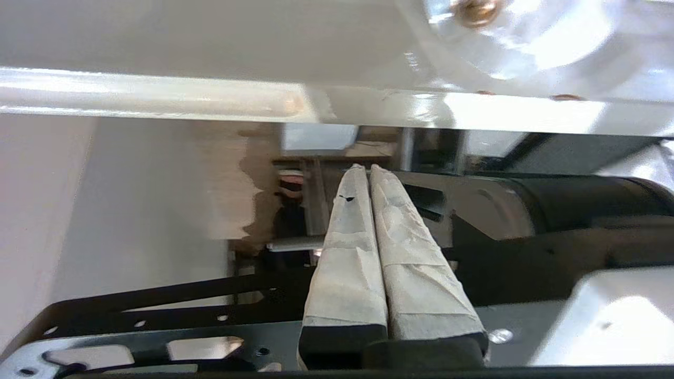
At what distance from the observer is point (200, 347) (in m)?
0.15

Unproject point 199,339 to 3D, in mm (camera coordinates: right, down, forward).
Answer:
(-62, 64, 150)

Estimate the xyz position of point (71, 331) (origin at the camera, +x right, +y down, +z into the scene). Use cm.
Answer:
(-11.3, 5.8, 14.2)

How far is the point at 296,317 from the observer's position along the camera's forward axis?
0.15 meters

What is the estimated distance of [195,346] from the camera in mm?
152

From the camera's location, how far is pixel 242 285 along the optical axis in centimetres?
16.4

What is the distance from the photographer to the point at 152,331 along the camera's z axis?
0.472 feet

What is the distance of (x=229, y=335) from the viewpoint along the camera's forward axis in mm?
151

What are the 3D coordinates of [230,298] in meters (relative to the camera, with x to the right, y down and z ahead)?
(-0.050, 0.049, 0.159)

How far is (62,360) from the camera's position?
0.15m

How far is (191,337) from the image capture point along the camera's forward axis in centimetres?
14.9

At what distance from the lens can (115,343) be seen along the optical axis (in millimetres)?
145
